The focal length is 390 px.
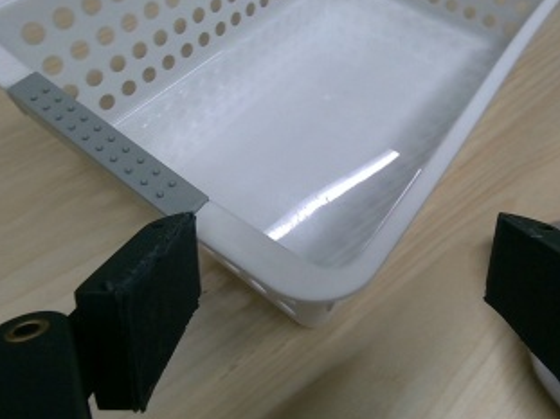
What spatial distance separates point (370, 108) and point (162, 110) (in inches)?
4.81

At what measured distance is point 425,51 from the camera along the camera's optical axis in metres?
0.259

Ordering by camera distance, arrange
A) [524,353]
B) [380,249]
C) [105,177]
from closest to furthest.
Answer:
[380,249]
[524,353]
[105,177]

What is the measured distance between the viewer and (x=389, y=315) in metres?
0.167

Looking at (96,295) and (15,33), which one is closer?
(96,295)

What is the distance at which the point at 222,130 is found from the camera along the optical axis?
22.5cm

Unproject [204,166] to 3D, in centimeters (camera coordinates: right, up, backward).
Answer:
(-4.0, 2.3, -21.3)

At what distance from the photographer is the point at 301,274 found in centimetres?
9.7

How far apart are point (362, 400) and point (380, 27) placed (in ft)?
0.786

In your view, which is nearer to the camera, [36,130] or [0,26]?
[0,26]

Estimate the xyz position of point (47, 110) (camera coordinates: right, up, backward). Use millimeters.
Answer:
(-74, 32, -131)

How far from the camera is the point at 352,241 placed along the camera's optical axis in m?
0.191

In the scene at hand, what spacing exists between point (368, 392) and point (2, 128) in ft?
0.764

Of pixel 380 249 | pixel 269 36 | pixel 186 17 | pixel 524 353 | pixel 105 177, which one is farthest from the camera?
pixel 269 36

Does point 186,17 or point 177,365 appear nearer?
point 177,365

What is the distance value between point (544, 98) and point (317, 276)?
0.230 meters

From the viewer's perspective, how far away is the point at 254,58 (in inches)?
10.02

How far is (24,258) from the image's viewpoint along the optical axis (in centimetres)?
18.4

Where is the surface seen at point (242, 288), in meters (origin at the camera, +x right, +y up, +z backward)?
(-0.016, -0.035, -0.175)

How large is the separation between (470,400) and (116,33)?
0.235 m

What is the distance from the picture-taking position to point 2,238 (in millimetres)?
190

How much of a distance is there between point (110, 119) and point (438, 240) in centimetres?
18.7

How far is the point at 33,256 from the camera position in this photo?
0.185 meters
